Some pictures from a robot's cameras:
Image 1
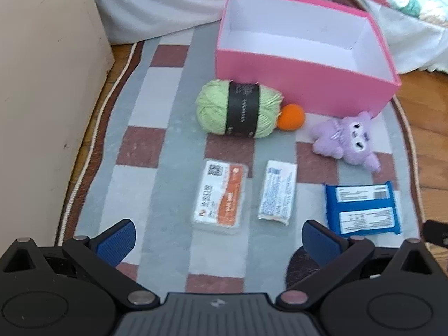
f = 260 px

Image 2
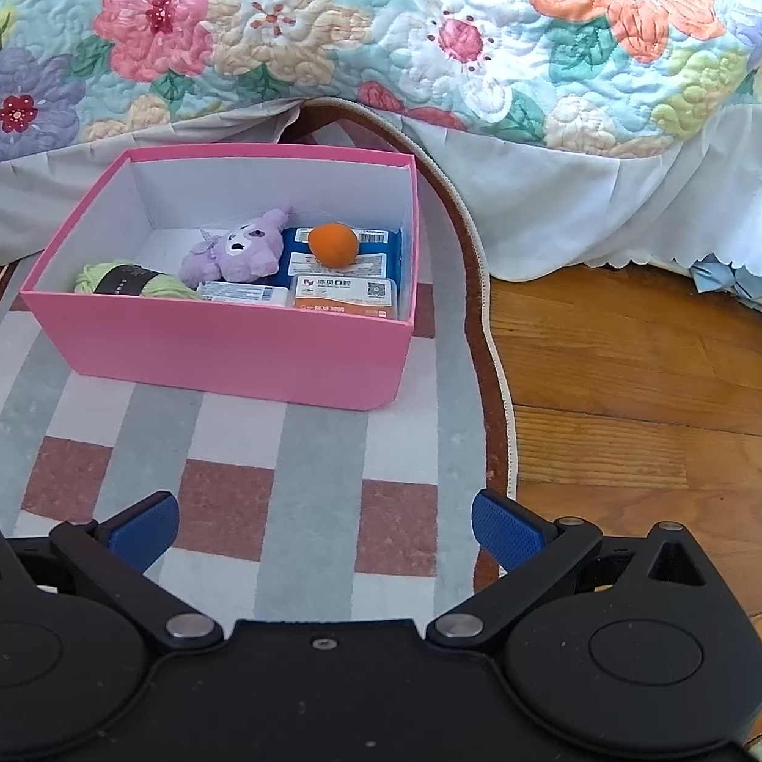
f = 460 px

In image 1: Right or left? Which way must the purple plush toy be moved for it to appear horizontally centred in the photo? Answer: left
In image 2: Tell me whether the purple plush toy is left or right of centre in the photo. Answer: left
